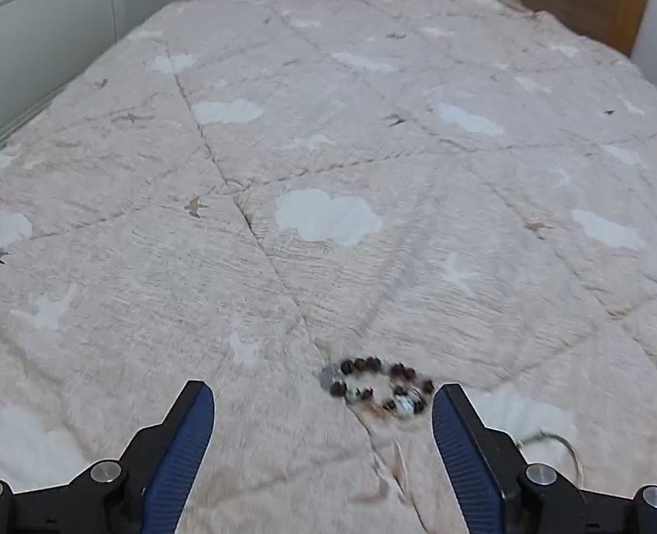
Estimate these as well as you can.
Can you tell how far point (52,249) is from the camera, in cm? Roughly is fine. That's 34cm.
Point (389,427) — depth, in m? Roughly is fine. Roughly 0.27m from the viewpoint.
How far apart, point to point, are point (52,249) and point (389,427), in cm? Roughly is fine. About 34cm.
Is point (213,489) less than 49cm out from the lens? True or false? true
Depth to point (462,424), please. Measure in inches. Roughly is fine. Estimated at 4in.
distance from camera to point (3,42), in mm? Its depth is about 651mm.
